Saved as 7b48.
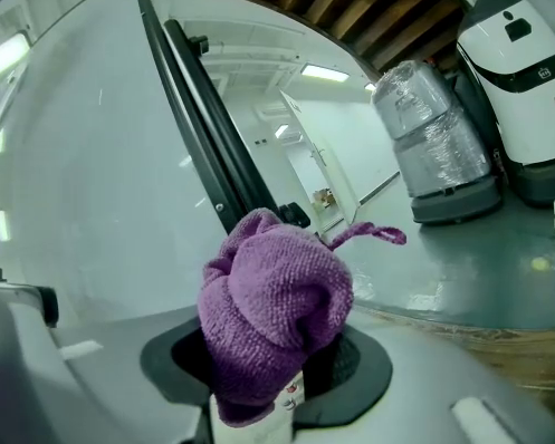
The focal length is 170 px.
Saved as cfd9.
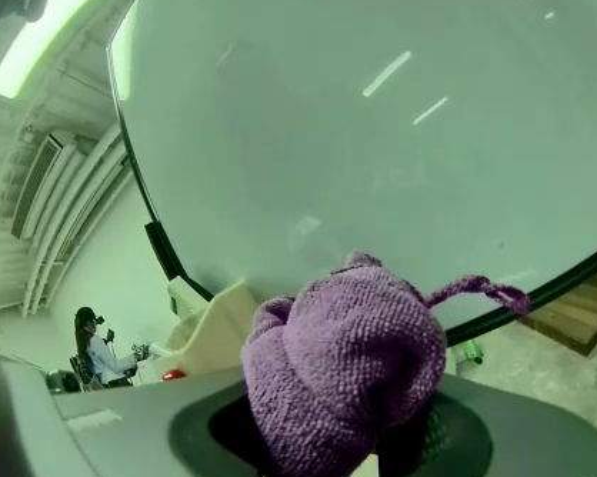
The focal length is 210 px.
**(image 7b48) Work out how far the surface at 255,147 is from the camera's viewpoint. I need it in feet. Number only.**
7

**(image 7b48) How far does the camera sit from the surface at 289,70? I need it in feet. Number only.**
6

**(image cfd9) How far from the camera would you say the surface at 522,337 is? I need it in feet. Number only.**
2

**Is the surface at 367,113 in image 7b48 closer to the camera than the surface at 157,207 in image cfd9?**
No.

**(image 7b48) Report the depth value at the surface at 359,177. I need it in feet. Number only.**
10

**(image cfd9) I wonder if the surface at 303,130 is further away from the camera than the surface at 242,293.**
No.

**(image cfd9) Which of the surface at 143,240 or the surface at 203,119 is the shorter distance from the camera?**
surface at 203,119

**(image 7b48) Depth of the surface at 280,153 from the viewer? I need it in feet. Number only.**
8

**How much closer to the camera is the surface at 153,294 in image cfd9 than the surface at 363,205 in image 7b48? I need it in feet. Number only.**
2

